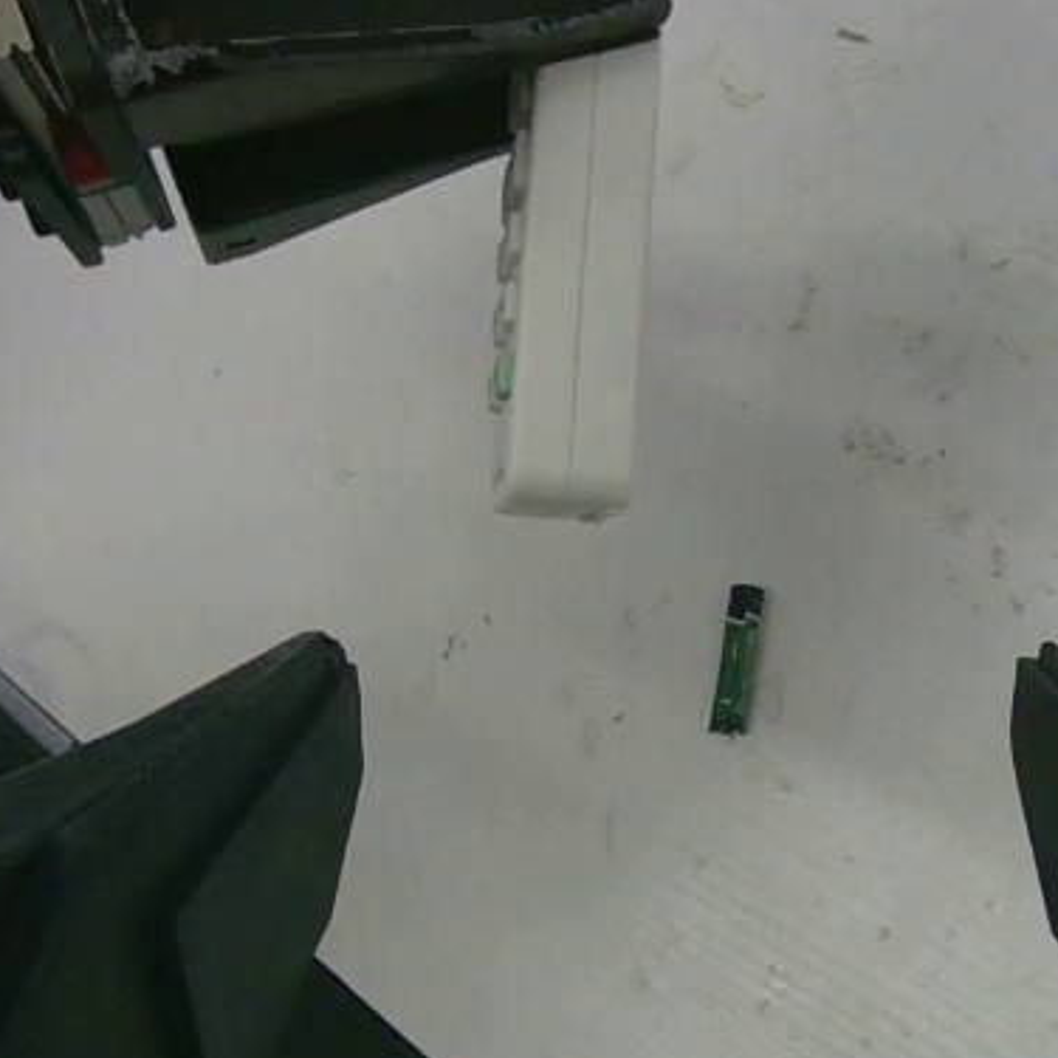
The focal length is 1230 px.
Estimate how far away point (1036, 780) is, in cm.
14.3
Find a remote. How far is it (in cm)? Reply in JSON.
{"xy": [582, 260], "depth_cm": 18.4}
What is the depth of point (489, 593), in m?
0.403
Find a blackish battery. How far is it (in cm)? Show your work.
Pixel: (737, 655)
Endpoints: (727, 735), (750, 585)
Apparent size = sqrt((750 - 727)^2 + (735 - 585)^2) = 152 px
True size ≈ 4.4 cm
Depth = focal length * true size / apparent size = 1230 * 4.4 / 152 = 35.6 cm
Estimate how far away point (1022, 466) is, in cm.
33.9
